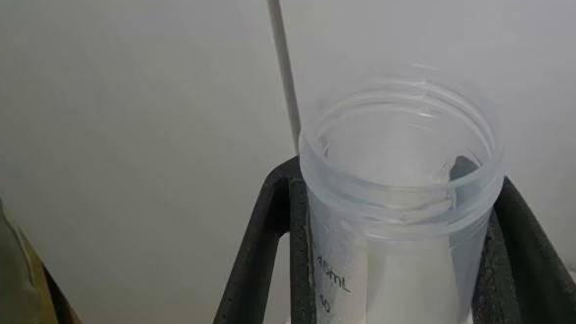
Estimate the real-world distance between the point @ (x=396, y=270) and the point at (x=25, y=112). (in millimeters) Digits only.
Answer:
499
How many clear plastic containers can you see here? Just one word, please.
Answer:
One
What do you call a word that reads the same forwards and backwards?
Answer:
A palindrome
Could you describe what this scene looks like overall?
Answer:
A clear, round plastic container with handwriting on its side sits between the dark fingers of a gripper. Behind it is a plain pale surface crossed by a thin grey line. Part of something yellowish and brown shows at the lower left edge.
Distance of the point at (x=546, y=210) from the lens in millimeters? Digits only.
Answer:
305
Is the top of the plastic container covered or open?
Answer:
Open, with no lid
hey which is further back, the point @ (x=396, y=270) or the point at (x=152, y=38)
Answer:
point at (x=152, y=38)
